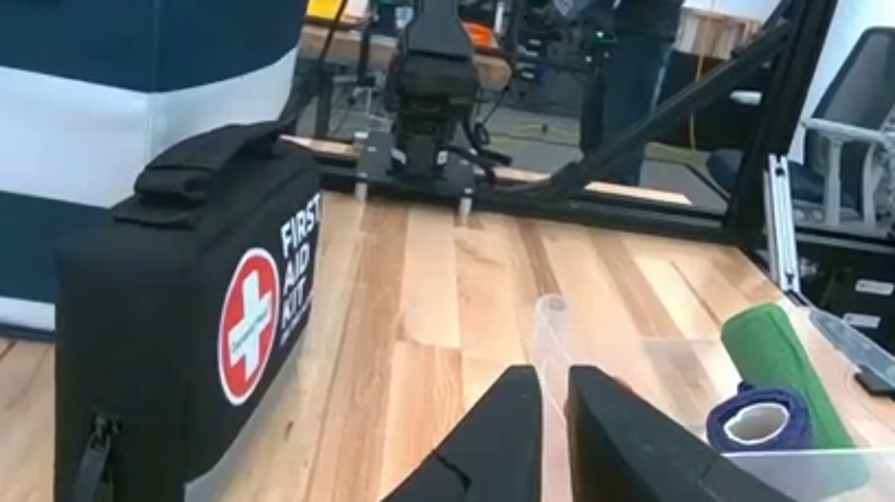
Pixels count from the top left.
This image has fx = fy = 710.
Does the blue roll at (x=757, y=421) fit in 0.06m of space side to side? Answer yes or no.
Yes

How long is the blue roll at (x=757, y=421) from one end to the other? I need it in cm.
4.1

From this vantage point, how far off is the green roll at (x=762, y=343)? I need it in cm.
39.9

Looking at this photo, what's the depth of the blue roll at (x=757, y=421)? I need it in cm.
30.2

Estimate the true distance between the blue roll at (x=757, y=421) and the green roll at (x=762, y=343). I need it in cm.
10.6

